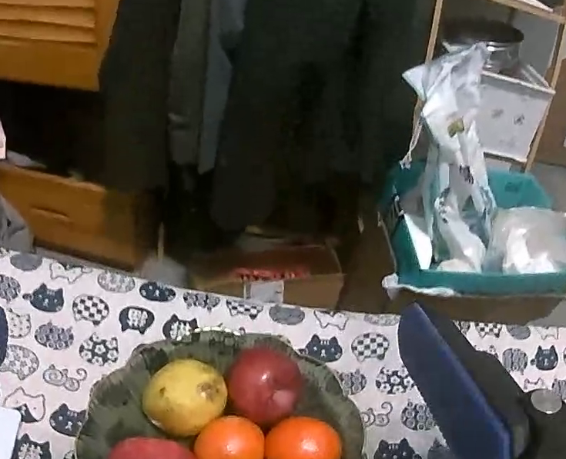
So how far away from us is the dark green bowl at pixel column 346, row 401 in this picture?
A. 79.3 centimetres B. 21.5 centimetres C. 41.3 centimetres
C. 41.3 centimetres
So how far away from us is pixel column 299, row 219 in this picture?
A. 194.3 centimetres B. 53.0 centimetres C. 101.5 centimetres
C. 101.5 centimetres
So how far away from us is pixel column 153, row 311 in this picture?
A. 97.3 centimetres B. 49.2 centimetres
B. 49.2 centimetres
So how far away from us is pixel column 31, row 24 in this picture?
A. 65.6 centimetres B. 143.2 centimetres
A. 65.6 centimetres
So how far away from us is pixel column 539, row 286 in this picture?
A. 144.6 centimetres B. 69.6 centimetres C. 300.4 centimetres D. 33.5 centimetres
B. 69.6 centimetres
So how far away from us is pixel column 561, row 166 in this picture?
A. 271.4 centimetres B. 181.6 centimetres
B. 181.6 centimetres
